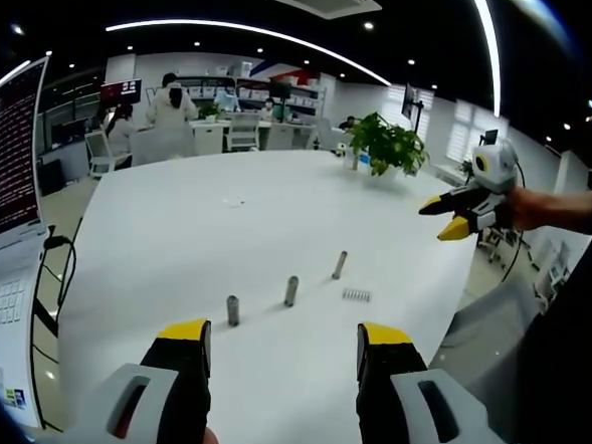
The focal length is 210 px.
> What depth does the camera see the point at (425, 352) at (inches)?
~9.8 in.
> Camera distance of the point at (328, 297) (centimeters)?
~34.1 cm.
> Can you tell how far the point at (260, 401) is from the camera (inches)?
~7.0 in.
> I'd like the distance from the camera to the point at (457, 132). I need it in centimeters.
~394.7 cm.
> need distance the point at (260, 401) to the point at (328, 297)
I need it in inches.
~8.0 in.
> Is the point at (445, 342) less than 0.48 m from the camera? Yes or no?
Yes.
